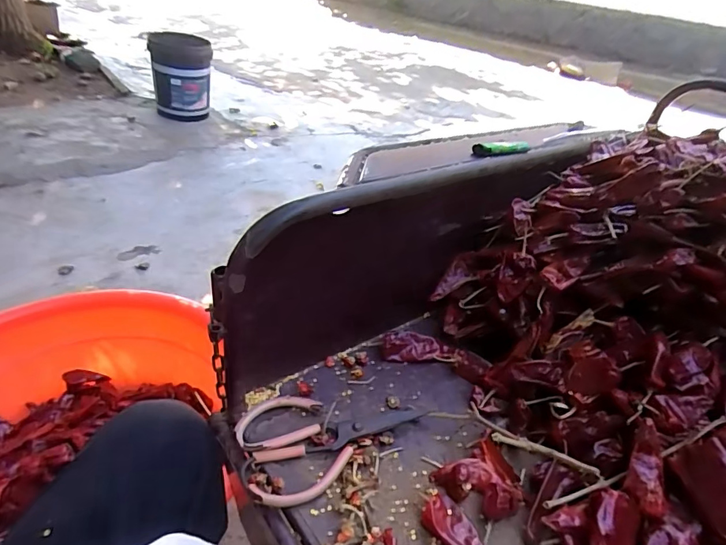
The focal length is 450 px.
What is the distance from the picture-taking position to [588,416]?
0.451 m

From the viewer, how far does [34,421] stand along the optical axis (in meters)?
0.836

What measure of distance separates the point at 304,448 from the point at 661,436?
326 mm

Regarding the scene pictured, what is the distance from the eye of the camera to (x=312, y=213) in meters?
0.384

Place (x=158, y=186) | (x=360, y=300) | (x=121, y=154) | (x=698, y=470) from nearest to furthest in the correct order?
(x=698, y=470)
(x=360, y=300)
(x=158, y=186)
(x=121, y=154)

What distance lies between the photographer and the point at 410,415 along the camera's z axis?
0.471m

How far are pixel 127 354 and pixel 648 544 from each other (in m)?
0.921

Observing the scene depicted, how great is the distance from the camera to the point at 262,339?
52.7 cm

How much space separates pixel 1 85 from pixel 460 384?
8.775 ft

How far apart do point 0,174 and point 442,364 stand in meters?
1.767

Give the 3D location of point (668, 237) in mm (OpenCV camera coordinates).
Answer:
(303, -35, 449)

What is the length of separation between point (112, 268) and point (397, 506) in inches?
48.66

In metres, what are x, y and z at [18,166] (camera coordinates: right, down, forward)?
(-1.238, -0.381, 1.624)

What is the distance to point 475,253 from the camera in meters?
0.598

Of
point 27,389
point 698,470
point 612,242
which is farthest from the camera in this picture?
point 27,389

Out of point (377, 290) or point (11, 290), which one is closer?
point (377, 290)

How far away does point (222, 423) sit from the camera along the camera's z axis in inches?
18.16

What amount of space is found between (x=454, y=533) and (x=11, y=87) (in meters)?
2.757

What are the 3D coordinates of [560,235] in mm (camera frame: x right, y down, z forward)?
(230, -43, 527)

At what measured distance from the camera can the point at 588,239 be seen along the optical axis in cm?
50.8

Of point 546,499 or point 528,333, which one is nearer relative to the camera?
point 546,499

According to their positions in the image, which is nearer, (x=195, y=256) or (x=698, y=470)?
(x=698, y=470)

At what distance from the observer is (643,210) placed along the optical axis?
1.507 ft
